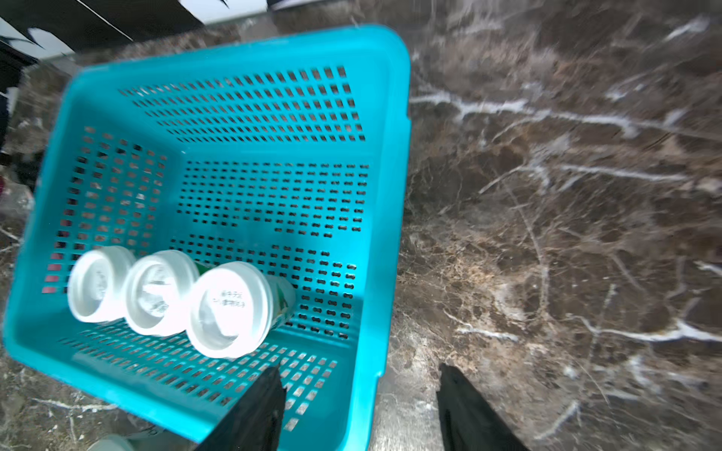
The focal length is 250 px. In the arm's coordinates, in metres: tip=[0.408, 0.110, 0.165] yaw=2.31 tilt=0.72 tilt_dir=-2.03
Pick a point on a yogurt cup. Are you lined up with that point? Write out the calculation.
Yogurt cup: pixel (241, 303)
Where the gripper would land if lowered vertically: (384, 349)
Gap right in the image ≈ -0.123 m
Gap up in the image ≈ 0.018 m
Image right, in the arm's axes = (cos(yaw), sin(yaw)) = (cos(2.31), sin(2.31)) = (-0.674, 0.739)
Image up, in the arm's axes = (-sin(yaw), cos(yaw)) = (-0.739, -0.674)
Move = gap right × image right + gap up × image up = -0.123 × (-0.674, 0.739) + 0.018 × (-0.739, -0.674) = (0.070, -0.103) m
Target = tip + move = (0.408, 0.110) + (0.070, -0.103) = (0.478, 0.007) m
Distance to move = √(0.070² + (-0.103)²) = 0.125 m
Lined up (within 0.02 m)? 0.125 ≥ 0.02, so no
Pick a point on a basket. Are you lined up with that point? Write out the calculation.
Basket: pixel (234, 152)
Where the gripper would land if lowered vertically: (384, 349)
Gap right in the image ≈ -0.207 m
Gap up in the image ≈ 0.184 m
Image right, in the arm's axes = (cos(yaw), sin(yaw)) = (cos(2.31), sin(2.31)) = (-0.674, 0.739)
Image up, in the arm's axes = (-sin(yaw), cos(yaw)) = (-0.739, -0.674)
Move = gap right × image right + gap up × image up = -0.207 × (-0.674, 0.739) + 0.184 × (-0.739, -0.674) = (0.004, -0.277) m
Target = tip + move = (0.408, 0.110) + (0.004, -0.277) = (0.412, -0.167) m
Distance to move = √(0.004² + (-0.277)²) = 0.277 m
Lined up (within 0.02 m)? 0.277 ≥ 0.02, so no
